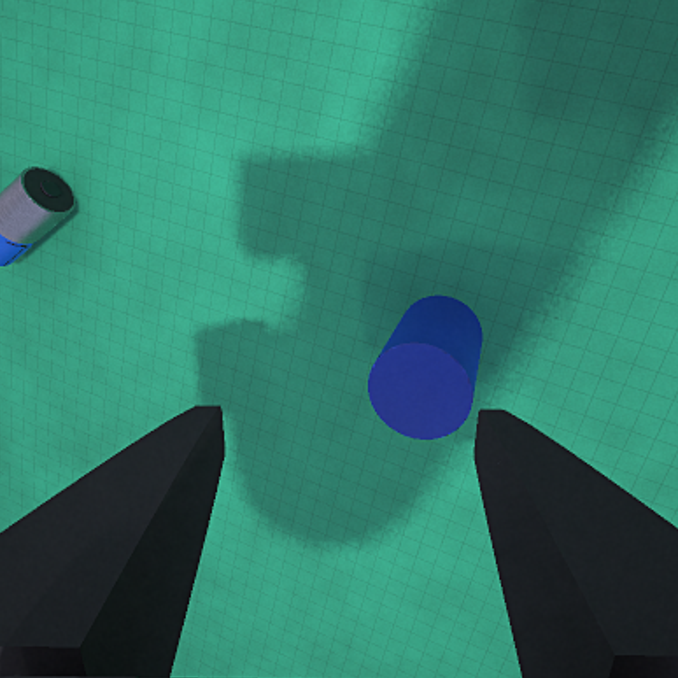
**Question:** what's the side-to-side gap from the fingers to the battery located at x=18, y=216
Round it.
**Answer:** 0.15 m to the left, roughly.

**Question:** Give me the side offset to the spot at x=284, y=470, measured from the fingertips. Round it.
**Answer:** Something like 0.03 m to the left.

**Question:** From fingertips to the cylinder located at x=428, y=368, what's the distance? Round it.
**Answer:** Close to 0.05 m.

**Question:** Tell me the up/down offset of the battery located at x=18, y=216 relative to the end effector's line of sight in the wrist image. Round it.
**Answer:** 0.02 m up in the wrist view.

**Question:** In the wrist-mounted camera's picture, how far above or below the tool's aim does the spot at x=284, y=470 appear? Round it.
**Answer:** 0.10 m down in the wrist view.

